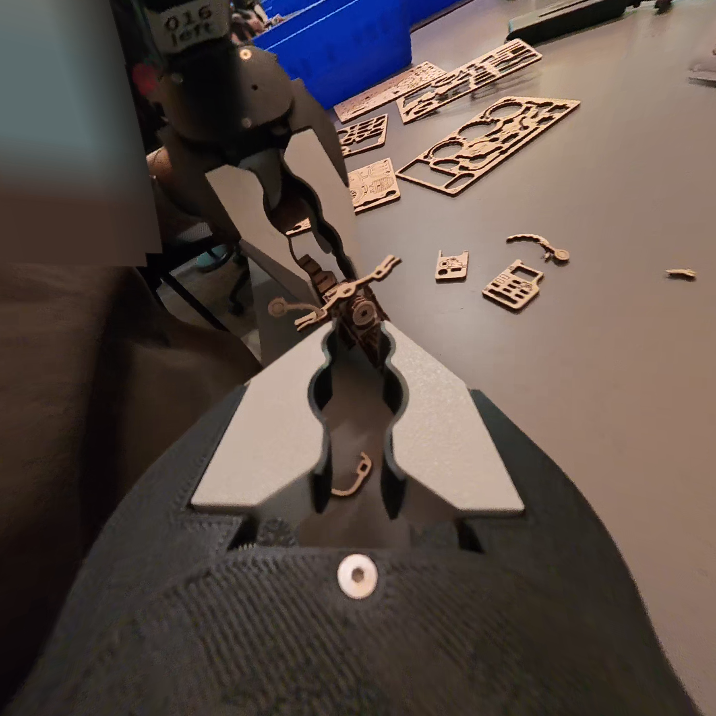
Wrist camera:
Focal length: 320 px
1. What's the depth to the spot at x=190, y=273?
~1940 mm.
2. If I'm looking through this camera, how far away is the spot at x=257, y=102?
~178 mm.
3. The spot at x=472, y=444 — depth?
~77 mm.
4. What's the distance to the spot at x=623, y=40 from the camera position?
~353 mm.
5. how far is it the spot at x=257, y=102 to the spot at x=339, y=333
~136 mm.
